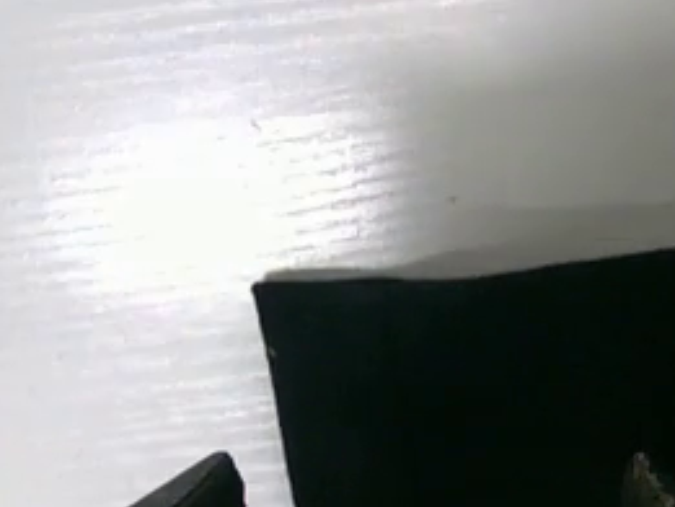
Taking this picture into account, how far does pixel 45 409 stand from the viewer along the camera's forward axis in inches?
8.30

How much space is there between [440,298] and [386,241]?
0.047ft

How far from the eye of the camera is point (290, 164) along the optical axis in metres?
0.189

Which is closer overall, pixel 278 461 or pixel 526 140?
pixel 526 140

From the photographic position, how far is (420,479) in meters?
0.193

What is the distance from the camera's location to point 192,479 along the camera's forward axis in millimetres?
133

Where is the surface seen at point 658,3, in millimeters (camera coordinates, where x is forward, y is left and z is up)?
(168, -53, 42)

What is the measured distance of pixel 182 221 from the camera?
0.196 m

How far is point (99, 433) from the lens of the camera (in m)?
0.209

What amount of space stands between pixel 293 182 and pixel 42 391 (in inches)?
2.70

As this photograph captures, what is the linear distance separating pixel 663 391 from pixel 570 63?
0.199 feet

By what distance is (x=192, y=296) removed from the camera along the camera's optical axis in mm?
198

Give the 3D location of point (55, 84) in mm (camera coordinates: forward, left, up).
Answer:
(196, 51, 30)

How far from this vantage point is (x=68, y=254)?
0.664 ft

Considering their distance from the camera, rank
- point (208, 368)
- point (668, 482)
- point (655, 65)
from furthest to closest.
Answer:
1. point (208, 368)
2. point (655, 65)
3. point (668, 482)

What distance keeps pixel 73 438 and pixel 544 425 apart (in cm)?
9.5

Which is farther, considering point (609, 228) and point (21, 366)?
point (21, 366)

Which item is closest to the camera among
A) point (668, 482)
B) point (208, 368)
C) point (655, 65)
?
point (668, 482)

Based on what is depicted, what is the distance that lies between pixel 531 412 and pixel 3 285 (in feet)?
0.345

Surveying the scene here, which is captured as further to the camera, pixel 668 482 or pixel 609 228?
pixel 609 228

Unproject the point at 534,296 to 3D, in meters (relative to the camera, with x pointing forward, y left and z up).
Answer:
(0.181, -0.036, -0.008)

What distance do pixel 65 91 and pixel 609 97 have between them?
98mm

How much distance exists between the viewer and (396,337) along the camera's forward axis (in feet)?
0.620
